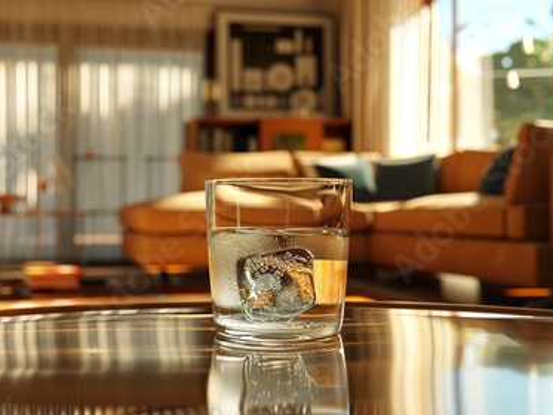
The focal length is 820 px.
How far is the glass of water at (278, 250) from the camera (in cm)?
54.2
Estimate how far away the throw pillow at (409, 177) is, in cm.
529.7
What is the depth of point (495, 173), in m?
4.29
